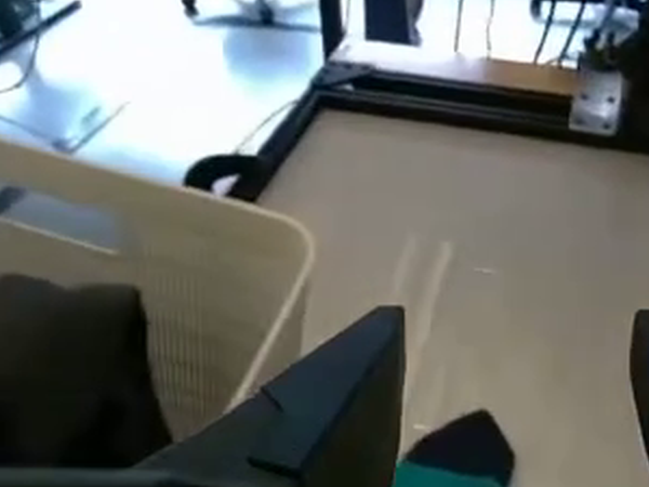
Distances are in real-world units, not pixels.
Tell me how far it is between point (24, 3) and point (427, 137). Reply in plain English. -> Measured in 3D, the distance from point (24, 3) to point (427, 137) is 314.2 cm.
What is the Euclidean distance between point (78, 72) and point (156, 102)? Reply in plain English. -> In the real scene, point (78, 72) and point (156, 102) are separated by 45.6 cm, point to point.
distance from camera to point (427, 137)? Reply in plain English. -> Looking through the camera, point (427, 137) is about 76.7 cm away.
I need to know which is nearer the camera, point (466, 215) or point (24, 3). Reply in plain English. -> Looking at point (466, 215) and point (24, 3), what sits nearer the lens is point (466, 215).
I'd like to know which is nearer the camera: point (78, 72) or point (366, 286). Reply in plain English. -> Between point (78, 72) and point (366, 286), the one that comes first in depth is point (366, 286).
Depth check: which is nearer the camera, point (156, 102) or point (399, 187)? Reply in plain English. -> From the camera's viewpoint, the closer of point (156, 102) and point (399, 187) is point (399, 187).
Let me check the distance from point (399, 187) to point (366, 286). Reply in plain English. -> The Euclidean distance from point (399, 187) to point (366, 286) measures 14.3 cm.
